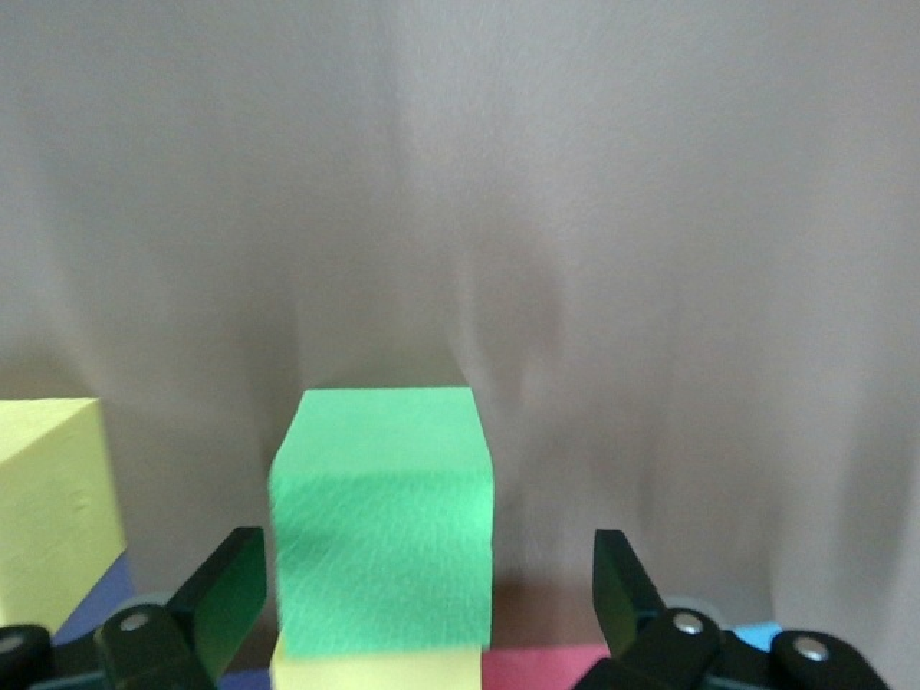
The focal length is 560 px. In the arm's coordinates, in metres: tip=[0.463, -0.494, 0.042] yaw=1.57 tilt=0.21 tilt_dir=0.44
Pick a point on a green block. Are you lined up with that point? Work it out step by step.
Green block: pixel (383, 525)
Where the gripper would land: (429, 561)
Offset right in the image: about -0.012 m
Offset up in the image: about 0.022 m
Image right, in the arm's axes = (cos(yaw), sin(yaw)) = (cos(1.57), sin(1.57)) = (0.001, 1.000)
Image up, in the arm's axes = (-sin(yaw), cos(yaw)) = (-1.000, 0.001)
Move = offset right * image right + offset up * image up = -0.012 * (0.001, 1.000) + 0.022 * (-1.000, 0.001) = (-0.022, -0.012) m
New position = tip + move = (0.463, -0.494) + (-0.022, -0.012) = (0.441, -0.506) m
Distance to move = sqrt((-0.022)^2 + (-0.012)^2) = 0.025 m
Lined up (within 0.02 m)? 0.025 >= 0.02, so no
